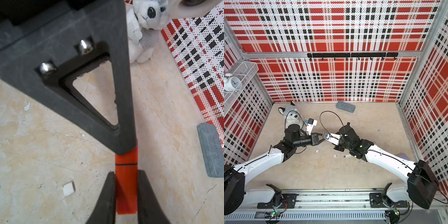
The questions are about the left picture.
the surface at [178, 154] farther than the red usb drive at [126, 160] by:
268mm
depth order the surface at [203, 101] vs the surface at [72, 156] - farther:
The surface at [203, 101]
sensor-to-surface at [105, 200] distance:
68mm
